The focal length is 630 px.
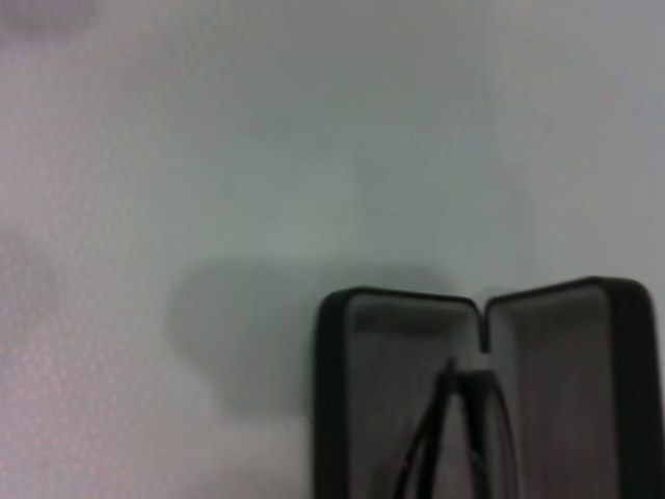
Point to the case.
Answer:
[379,395]

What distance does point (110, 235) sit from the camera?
0.613 ft

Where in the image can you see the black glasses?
[477, 415]

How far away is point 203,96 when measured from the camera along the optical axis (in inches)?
8.23

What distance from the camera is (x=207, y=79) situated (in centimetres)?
21.1

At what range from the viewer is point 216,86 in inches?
8.36

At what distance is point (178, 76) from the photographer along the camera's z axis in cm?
20.6
